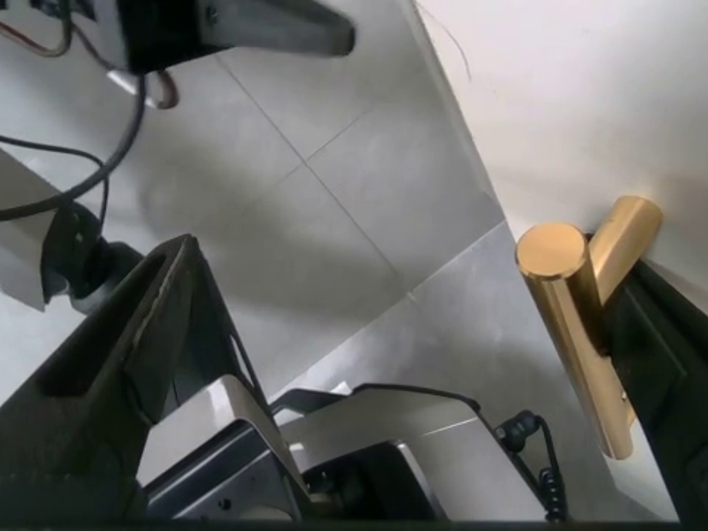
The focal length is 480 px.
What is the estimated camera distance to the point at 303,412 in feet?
2.717

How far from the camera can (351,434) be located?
2.588ft

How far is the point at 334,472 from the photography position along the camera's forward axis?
2.410 feet

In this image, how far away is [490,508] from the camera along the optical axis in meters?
0.679

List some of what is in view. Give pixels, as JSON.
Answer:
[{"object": "handle", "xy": [583, 332]}]

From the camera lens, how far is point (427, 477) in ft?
2.403

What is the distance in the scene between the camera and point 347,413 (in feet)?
2.656

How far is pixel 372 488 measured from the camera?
28.78 inches

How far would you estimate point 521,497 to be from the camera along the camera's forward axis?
0.668 meters
